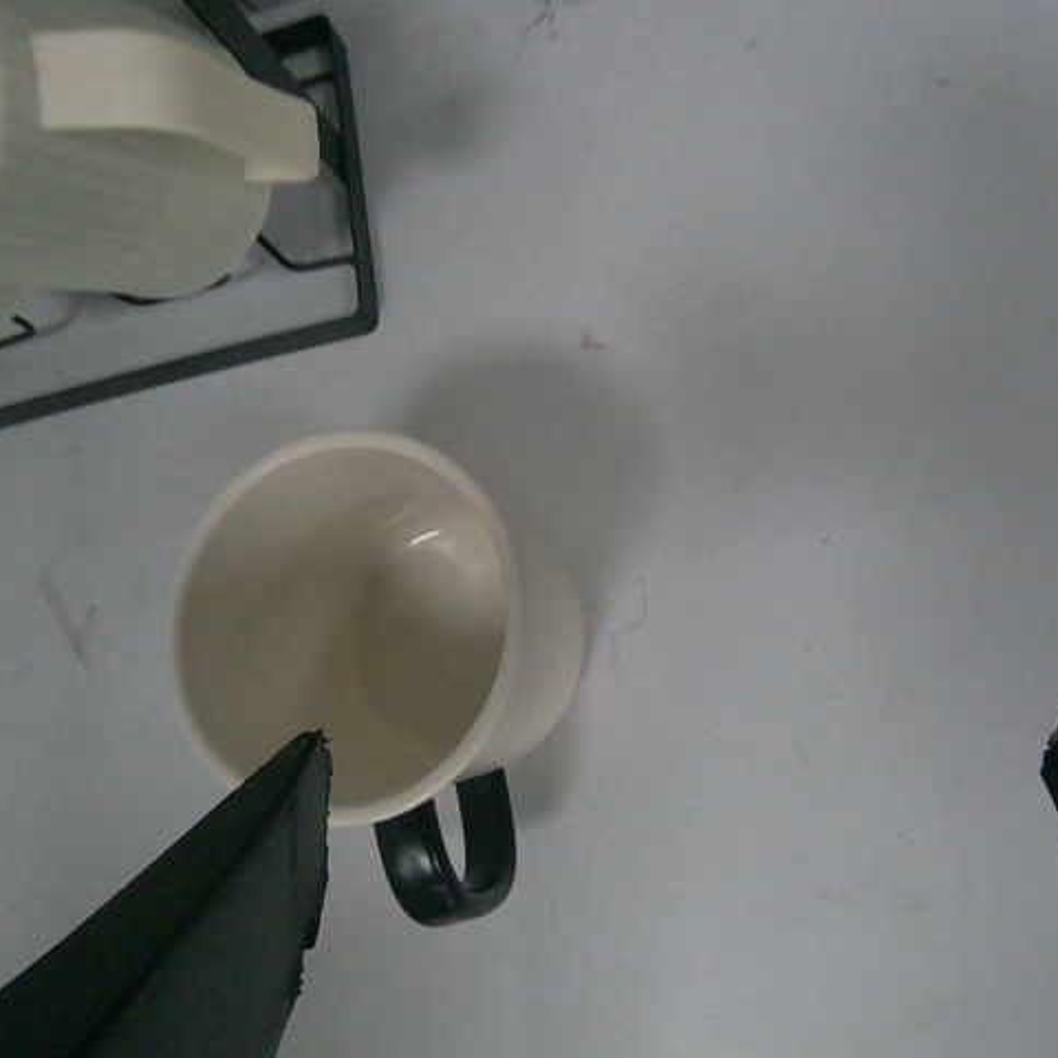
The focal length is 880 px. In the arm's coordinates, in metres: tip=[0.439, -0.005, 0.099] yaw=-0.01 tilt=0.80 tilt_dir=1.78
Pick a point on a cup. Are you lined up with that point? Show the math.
Cup: pixel (364, 629)
Spot straight below the gripper: (729, 754)
Gap right in the image: about -0.121 m
Gap up in the image: about 0.041 m
Image right, in the arm's axes = (cos(yaw), sin(yaw)) = (cos(-0.01), sin(-0.01)) = (1.000, -0.010)
Image up, in the arm's axes = (-sin(yaw), cos(yaw)) = (0.010, 1.000)
Move = gap right * image right + gap up * image up = -0.121 * (1.000, -0.010) + 0.041 * (0.010, 1.000) = (-0.121, 0.042) m
New position = tip + move = (0.439, -0.005) + (-0.121, 0.042) = (0.318, 0.037) m
Length of the move = sqrt((-0.121)^2 + 0.042^2) = 0.128 m
Lined up (within 0.02 m)? 0.128 >= 0.02, so no
